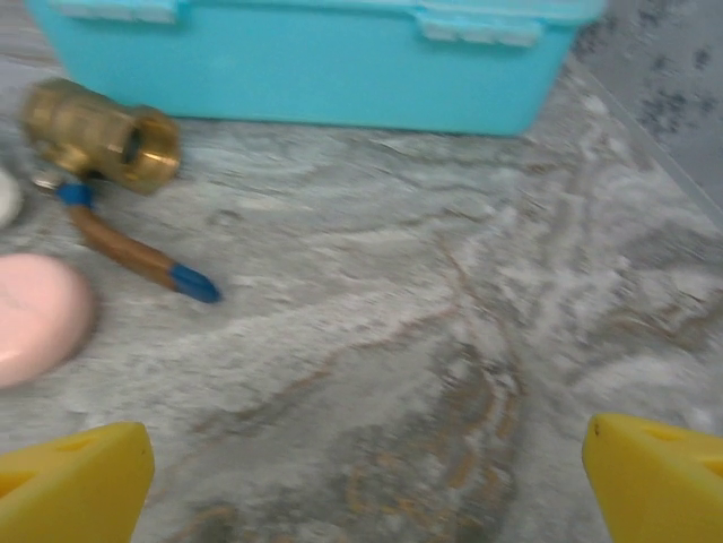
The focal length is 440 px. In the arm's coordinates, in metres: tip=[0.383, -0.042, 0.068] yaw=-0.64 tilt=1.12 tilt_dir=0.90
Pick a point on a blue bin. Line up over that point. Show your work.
Blue bin: at (465, 67)
Going straight down, the gripper lands at: (359, 496)
Error right in the image ≈ 0.050 m
Error up in the image ≈ 0.173 m
Image right, in the arm's axes = (cos(yaw), sin(yaw)) = (cos(-0.64), sin(-0.64)) = (0.802, -0.597)
Image up, in the arm's axes = (-sin(yaw), cos(yaw)) = (0.597, 0.802)
Move = error right × image right + error up × image up = 0.050 × (0.802, -0.597) + 0.173 × (0.597, 0.802) = (0.143, 0.109) m
Goal = tip + move = (0.383, -0.042) + (0.143, 0.109) = (0.526, 0.067) m
Distance to move = √(0.143² + 0.109²) = 0.180 m
Lined up to begin with (within 0.02 m)? 0.180 ≥ 0.02, so no
